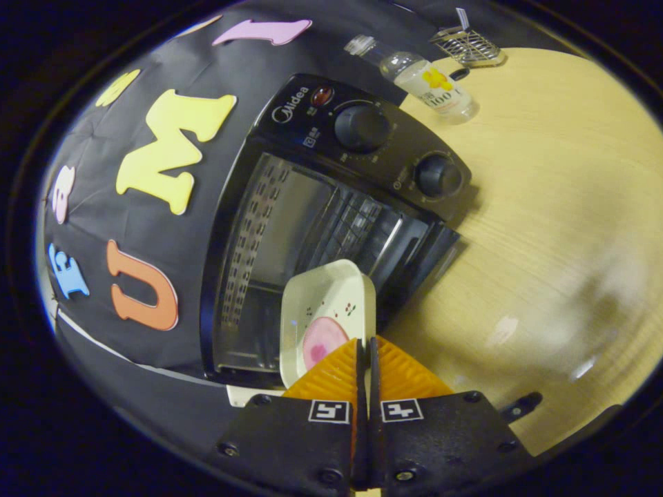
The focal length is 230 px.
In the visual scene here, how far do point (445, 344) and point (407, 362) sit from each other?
0.10m

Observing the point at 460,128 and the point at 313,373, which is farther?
the point at 460,128

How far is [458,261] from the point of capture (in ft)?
0.58

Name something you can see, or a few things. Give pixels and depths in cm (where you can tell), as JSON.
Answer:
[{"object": "oven", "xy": [306, 228]}, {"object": "white plate", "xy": [328, 314], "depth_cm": 19.4}]

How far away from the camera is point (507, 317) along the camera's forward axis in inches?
4.62

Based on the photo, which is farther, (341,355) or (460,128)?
(460,128)

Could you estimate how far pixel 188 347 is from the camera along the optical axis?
63.4 cm

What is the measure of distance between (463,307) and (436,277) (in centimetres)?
4.7

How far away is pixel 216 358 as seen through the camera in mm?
185

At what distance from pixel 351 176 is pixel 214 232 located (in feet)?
0.33

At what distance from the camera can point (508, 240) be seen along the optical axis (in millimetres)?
137

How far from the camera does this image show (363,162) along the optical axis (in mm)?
130

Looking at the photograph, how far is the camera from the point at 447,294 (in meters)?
0.18

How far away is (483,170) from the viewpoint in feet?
0.57

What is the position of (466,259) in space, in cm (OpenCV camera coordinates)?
(12.0, 1.0, 17.1)

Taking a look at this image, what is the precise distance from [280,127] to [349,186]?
6.4 centimetres

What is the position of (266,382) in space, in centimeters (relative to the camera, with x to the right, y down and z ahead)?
(-8.2, 17.3, 20.4)

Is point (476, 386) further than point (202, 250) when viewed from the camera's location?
No
